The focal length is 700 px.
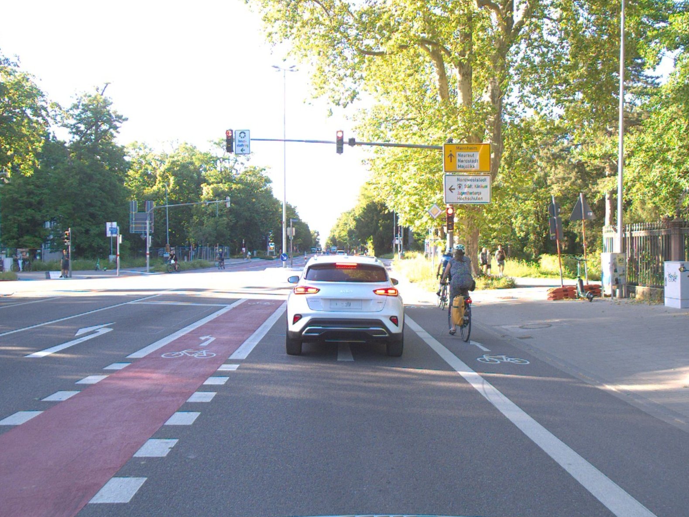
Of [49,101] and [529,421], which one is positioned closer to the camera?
[529,421]

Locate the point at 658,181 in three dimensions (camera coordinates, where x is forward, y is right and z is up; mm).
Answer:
(19980, 8971, 2097)

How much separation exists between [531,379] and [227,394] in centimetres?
394

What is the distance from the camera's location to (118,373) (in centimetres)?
903

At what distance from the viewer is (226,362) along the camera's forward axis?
32.7 ft

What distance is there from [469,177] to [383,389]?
63.0 feet

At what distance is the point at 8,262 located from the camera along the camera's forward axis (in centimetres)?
5845

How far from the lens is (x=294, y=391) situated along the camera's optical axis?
7.91 m

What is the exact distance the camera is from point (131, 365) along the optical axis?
9.70 m

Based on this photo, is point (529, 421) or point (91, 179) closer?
point (529, 421)

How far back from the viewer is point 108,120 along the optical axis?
218 feet

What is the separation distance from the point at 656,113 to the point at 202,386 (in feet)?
58.6

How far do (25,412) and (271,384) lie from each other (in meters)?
2.70

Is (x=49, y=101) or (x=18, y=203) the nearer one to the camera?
(x=49, y=101)

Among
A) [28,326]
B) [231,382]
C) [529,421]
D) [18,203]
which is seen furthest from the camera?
[18,203]

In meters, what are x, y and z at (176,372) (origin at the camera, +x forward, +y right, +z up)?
(9.14, -2.17, -1.40)

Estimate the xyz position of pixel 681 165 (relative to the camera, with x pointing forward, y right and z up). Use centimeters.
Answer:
(1938, 934, 246)

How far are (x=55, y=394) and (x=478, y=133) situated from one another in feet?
77.3

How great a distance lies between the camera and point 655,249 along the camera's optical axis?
18869 mm

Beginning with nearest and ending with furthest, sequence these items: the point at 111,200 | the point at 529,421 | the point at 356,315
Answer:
the point at 529,421 → the point at 356,315 → the point at 111,200

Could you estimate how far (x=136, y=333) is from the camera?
1359 cm

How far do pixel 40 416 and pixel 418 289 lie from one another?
77.6 feet

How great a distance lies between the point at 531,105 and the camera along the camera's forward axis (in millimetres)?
26708
